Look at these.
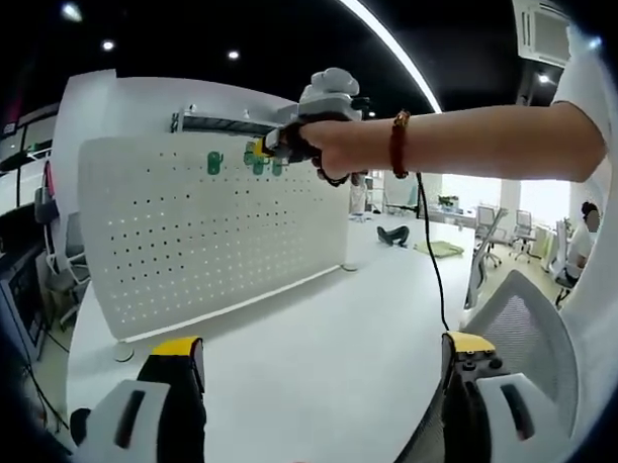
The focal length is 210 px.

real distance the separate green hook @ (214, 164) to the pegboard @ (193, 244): 15.5 cm
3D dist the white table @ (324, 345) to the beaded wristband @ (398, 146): 33.4 cm
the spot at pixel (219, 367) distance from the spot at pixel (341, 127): 37.4 cm
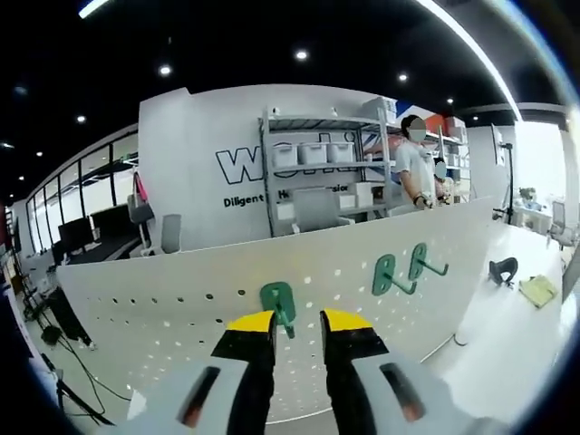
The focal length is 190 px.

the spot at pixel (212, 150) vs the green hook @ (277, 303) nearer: The green hook @ (277, 303)
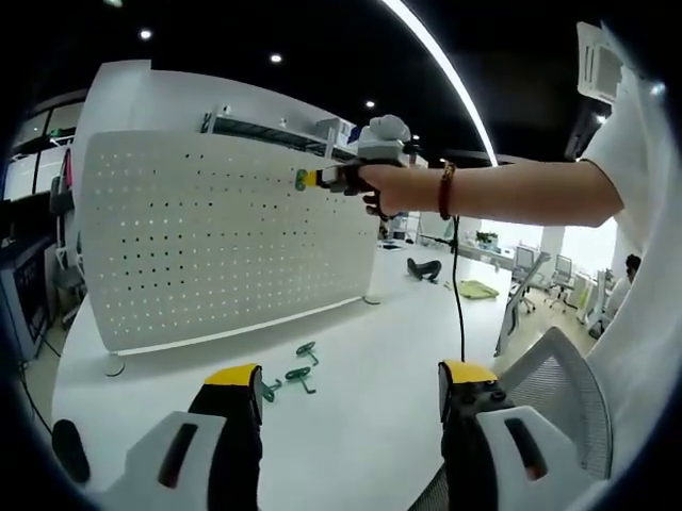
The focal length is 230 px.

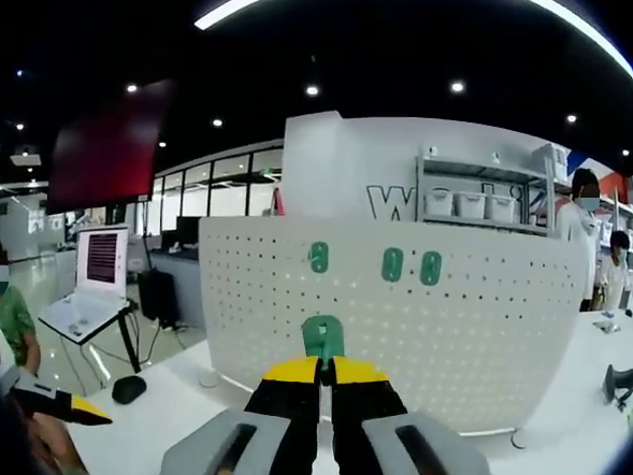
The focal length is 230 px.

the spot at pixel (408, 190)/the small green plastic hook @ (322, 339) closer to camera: The small green plastic hook @ (322, 339)
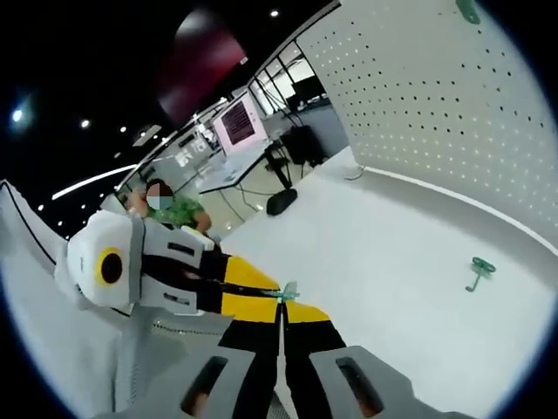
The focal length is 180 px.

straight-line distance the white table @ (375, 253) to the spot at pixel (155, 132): 604.0 cm
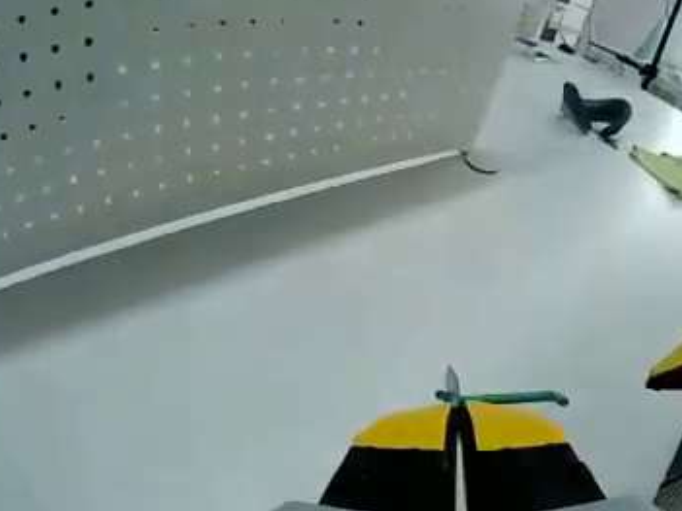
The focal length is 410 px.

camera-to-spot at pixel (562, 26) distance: 342.6 cm
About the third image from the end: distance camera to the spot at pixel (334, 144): 262.1 cm
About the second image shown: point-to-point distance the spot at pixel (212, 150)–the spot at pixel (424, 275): 253.5 cm
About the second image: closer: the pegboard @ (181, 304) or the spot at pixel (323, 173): The pegboard @ (181, 304)
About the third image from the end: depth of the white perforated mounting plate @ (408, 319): 27.6 cm
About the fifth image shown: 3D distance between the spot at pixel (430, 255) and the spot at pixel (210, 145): 574.2 cm
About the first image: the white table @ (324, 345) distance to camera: 34.2 cm
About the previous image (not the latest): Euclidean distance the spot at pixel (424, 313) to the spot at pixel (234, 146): 89.2 cm
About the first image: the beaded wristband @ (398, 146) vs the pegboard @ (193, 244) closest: The beaded wristband
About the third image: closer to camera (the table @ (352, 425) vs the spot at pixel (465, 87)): The table @ (352, 425)
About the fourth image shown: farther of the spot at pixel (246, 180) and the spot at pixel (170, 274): The spot at pixel (246, 180)
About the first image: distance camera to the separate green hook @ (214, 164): 36.6 cm
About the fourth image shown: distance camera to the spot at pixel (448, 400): 24.7 cm
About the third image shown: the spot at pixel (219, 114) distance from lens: 153.3 cm
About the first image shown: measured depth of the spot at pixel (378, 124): 17.2 cm
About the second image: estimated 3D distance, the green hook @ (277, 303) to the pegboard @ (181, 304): 7.9 cm
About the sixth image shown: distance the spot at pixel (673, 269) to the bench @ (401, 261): 37.3 cm
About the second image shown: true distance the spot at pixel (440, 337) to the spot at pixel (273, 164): 195.8 cm
